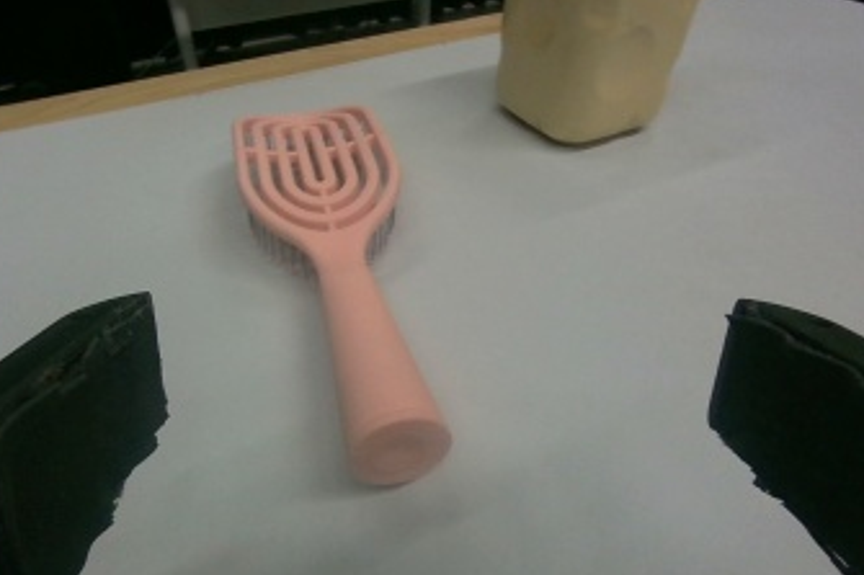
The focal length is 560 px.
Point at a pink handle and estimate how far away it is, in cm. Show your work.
Position in the image: (398, 431)
Endpoints: (336, 380), (415, 367)
Size in pixels = √((415 − 336)² + (380 − 367)²) = 80 px
Actual size ≈ 2.4 cm
Depth = focal length × actual size ÷ size in pixels = 560 × 2.4 ÷ 80 = 16.8 cm
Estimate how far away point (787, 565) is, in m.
0.159
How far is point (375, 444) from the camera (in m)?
0.158
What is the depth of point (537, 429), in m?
0.192
